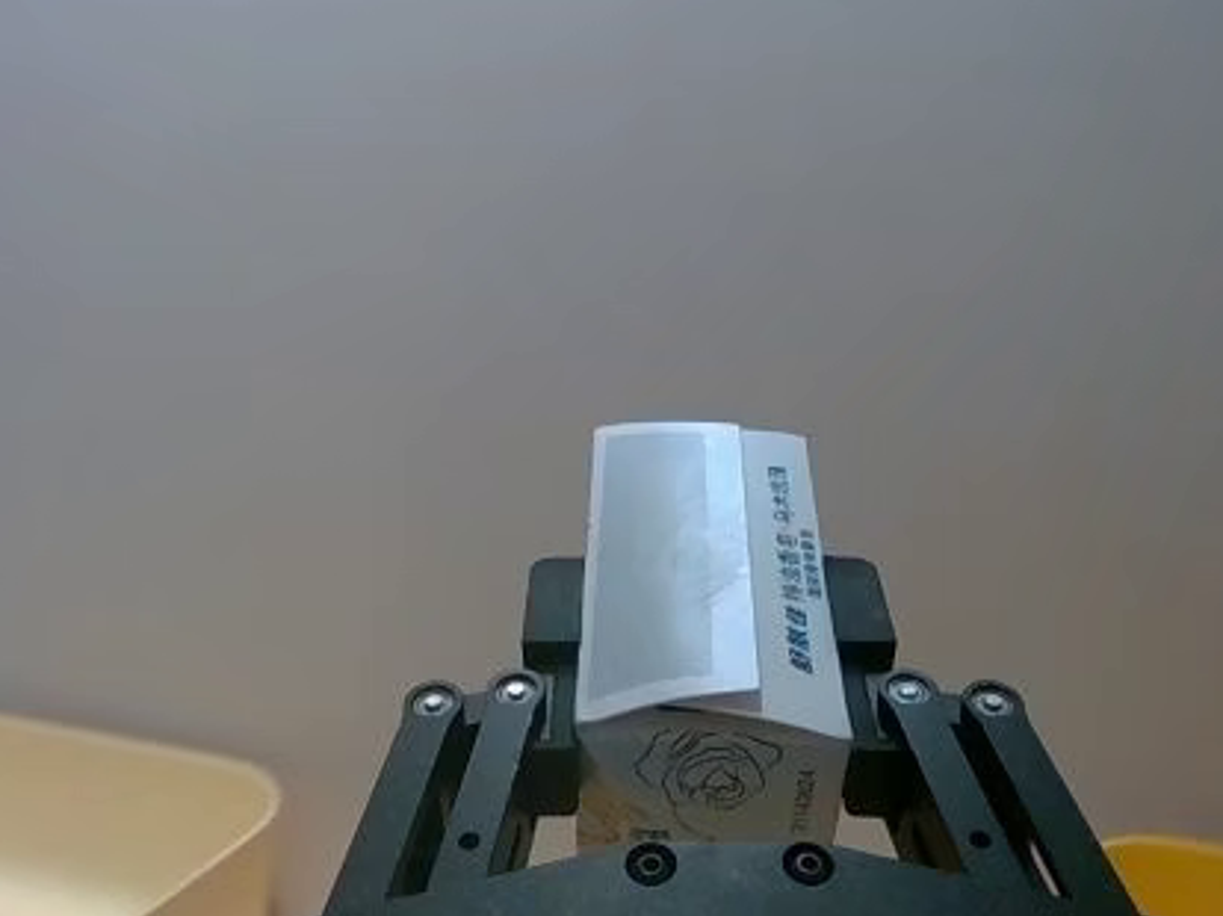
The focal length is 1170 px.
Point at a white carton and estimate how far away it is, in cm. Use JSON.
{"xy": [710, 698], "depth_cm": 14.6}
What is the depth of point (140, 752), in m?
0.511
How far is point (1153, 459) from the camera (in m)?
0.388
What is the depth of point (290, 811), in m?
0.509
